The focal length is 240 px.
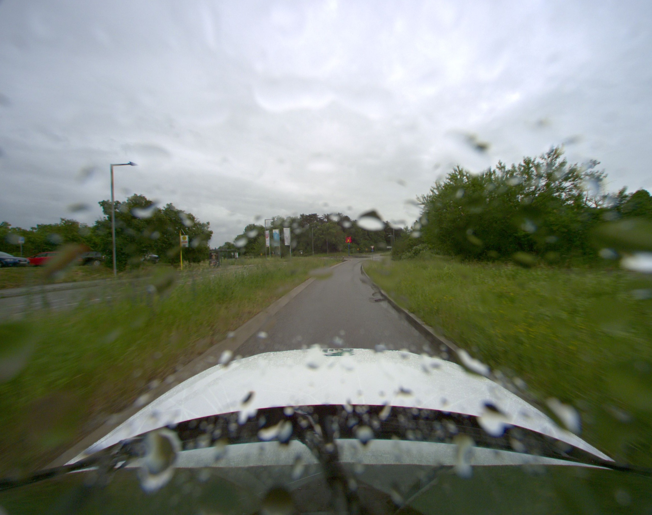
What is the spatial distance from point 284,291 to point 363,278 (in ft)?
27.1

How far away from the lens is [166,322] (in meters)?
4.27

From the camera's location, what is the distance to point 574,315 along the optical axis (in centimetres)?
354

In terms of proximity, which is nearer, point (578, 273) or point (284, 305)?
point (578, 273)

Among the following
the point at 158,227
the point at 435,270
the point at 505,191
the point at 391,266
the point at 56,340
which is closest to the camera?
the point at 56,340

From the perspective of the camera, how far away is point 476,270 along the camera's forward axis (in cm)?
938

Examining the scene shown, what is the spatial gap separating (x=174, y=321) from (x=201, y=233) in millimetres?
26275

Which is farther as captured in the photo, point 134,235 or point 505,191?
point 134,235

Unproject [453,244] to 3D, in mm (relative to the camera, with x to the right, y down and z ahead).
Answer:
(9414, -845, 18687)

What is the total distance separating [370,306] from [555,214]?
30.0 ft

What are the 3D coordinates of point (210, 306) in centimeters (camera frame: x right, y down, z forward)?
(-274, 114, 557)

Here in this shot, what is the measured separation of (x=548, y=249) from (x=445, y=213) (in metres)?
5.47

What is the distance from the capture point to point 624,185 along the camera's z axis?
974 cm

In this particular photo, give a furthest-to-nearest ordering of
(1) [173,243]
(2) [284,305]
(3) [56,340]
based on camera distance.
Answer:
(1) [173,243], (2) [284,305], (3) [56,340]

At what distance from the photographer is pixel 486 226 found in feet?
45.9

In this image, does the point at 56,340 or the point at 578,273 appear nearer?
the point at 56,340

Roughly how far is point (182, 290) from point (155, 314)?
1.99 m

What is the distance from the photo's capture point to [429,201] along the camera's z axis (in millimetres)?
18537

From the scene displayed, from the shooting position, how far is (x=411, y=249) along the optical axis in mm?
33465

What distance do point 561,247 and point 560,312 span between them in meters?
11.5

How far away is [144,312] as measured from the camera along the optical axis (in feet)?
14.2

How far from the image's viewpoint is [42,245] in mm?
27517

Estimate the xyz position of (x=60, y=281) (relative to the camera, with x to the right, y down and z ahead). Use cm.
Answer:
(-1586, 146, 1433)
